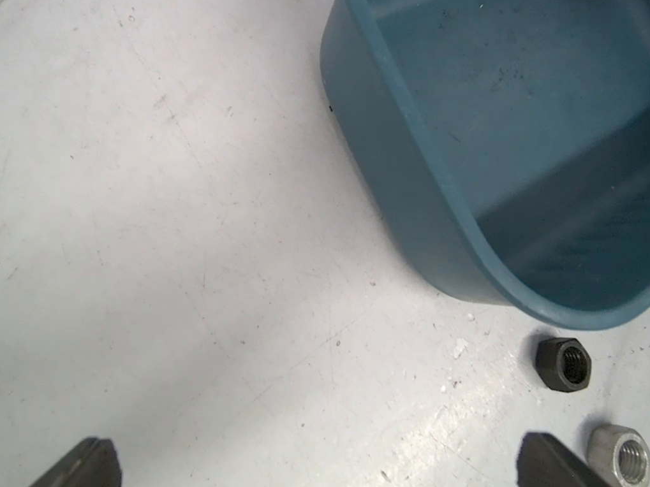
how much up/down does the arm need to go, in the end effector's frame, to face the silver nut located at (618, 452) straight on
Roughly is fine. down: 9 cm
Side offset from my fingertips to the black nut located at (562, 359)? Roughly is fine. right: 12 cm
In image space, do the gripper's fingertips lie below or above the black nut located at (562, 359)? below
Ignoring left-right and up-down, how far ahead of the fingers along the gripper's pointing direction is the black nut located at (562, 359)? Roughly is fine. roughly 8 cm
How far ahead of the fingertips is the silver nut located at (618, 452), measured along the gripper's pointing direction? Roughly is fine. roughly 6 cm
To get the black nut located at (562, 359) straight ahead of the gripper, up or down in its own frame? down
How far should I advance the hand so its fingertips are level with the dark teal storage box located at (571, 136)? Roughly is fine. roughly 16 cm
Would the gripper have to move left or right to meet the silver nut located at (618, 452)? right
